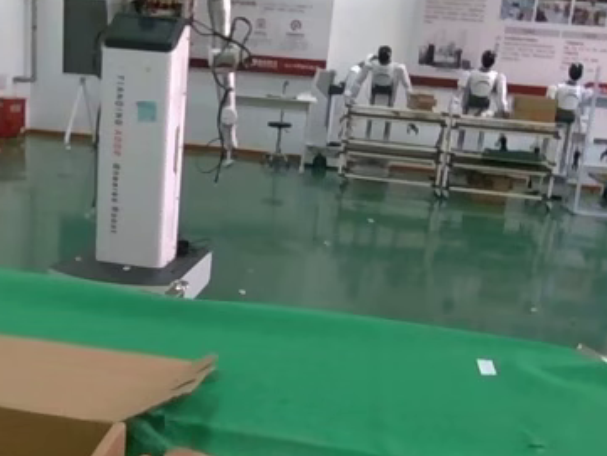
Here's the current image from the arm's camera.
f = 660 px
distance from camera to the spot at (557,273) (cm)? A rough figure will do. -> 405 centimetres.
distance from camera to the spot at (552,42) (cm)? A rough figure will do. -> 630 centimetres.
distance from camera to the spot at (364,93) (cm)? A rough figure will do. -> 602 centimetres.
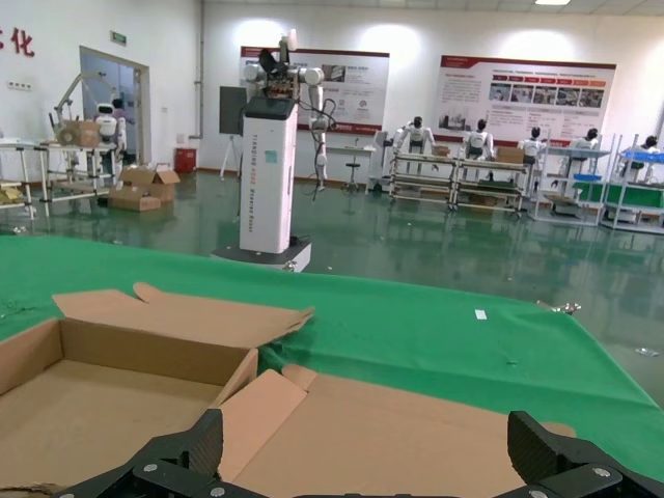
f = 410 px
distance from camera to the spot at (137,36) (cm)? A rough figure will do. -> 572 centimetres.
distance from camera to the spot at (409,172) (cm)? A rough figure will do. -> 592 centimetres.
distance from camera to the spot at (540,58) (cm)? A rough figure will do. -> 577 centimetres.
